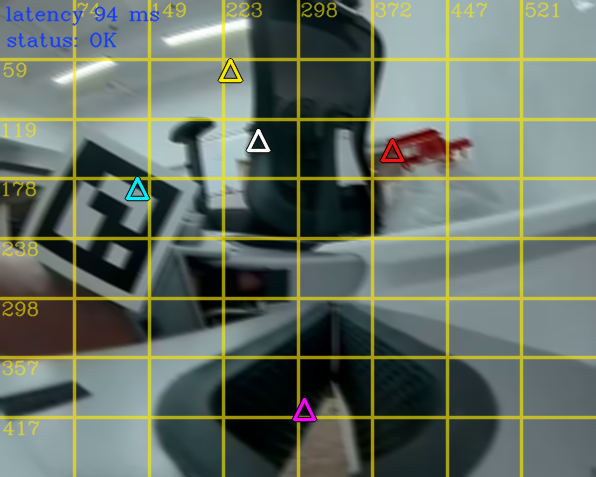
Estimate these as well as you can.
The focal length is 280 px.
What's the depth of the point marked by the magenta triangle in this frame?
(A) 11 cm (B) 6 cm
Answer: A
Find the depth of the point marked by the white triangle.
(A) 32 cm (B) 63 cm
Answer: B
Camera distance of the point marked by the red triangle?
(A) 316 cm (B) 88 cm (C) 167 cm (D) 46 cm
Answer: D
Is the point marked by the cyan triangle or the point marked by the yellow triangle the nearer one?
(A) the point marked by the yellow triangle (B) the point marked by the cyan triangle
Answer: B
